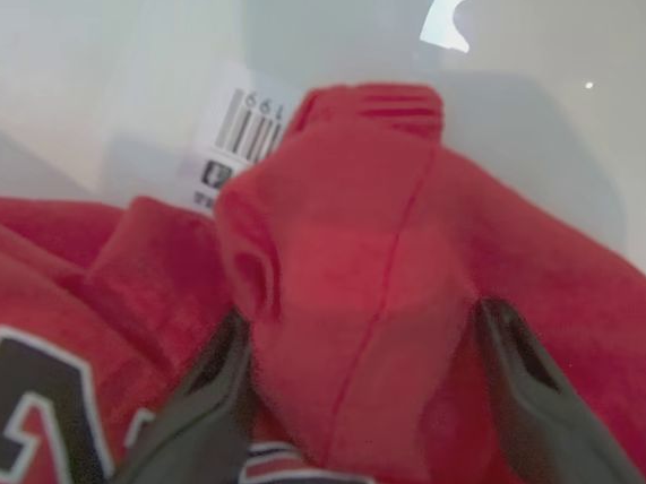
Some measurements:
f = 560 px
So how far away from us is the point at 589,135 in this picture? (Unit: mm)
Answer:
I'd say 110 mm.
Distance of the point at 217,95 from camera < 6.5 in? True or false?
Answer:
True.
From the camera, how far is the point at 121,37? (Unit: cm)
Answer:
It's about 10.9 cm away.
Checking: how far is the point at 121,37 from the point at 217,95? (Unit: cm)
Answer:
Approximately 2.0 cm.
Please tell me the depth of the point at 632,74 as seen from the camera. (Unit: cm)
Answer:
The depth is 10.7 cm.
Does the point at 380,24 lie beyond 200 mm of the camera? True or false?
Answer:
False.
